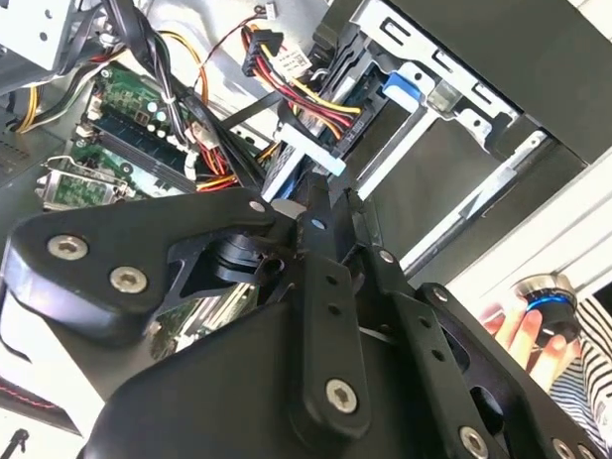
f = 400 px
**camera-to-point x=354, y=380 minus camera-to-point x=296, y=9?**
-22.8 cm

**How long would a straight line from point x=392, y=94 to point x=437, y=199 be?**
10.1 cm

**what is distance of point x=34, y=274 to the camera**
6.3 cm

